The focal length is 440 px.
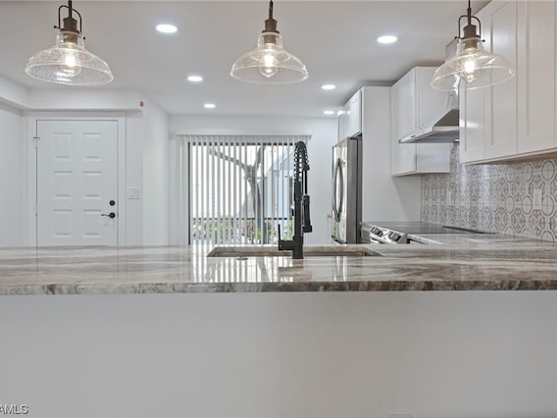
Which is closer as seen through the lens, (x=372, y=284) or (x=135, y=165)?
(x=372, y=284)

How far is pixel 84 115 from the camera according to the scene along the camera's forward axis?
5.02 m

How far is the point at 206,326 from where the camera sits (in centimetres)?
150

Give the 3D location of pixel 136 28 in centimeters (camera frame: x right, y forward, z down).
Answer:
(-99, 303, -125)

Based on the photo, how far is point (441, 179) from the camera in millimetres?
4015

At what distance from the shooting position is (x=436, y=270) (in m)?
1.35

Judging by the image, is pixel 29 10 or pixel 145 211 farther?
pixel 145 211

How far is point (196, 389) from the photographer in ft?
4.95

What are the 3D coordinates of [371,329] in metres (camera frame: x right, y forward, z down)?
(0.32, 1.53, 0.42)

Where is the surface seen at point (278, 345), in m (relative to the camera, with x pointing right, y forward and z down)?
(0.00, 1.52, 0.48)

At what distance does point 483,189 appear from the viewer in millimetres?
3220

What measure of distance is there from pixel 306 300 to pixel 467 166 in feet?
8.34

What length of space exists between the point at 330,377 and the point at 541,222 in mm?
1703

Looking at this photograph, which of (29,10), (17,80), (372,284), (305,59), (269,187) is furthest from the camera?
(269,187)

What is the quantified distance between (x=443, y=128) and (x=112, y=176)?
3712 millimetres

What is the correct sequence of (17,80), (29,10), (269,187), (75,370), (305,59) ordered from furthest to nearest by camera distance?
(269,187), (17,80), (305,59), (29,10), (75,370)

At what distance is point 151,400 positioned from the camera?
4.94 ft

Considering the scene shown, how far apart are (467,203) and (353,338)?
240 cm

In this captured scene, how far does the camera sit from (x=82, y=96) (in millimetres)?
4857

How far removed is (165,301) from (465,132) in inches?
86.2

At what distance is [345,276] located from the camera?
4.16 ft

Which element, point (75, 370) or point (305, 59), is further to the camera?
point (305, 59)

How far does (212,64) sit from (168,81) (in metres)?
0.81
